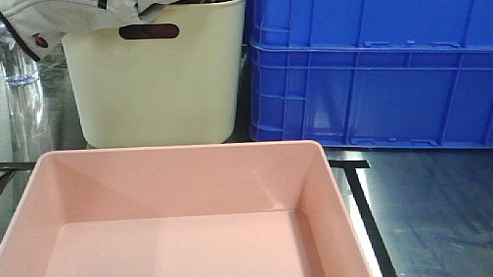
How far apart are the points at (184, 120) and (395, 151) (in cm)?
31.7
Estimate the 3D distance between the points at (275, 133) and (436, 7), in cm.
28.2
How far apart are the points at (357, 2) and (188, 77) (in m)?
0.244
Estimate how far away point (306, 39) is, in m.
0.642
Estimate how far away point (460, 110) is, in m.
0.695
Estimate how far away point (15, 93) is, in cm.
88.8
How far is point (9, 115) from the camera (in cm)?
82.0
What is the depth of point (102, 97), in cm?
65.7
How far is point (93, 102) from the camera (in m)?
0.663
